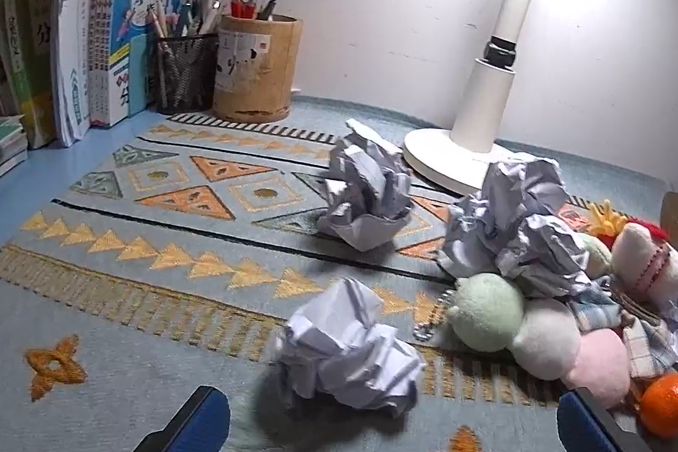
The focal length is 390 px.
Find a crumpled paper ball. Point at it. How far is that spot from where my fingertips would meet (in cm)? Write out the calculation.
Where the fingertips would meet: pixel (390, 378), depth ≈ 13.1 cm
Crumpled paper ball: pixel (351, 355), depth ≈ 13.8 cm
Forward = object depth − fingertip depth = 13.8 − 13.1 = 0.7 cm
Right of the fingertips ≈ -1.4 cm
Down from the fingertips ≈ -0.7 cm
Distance = √(forward² + right² + down²) = √(0.7² + (-1.4)² + (-0.7)²) = 1.7 cm
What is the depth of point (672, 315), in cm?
23.9
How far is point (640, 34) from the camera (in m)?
0.366
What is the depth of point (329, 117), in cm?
45.1
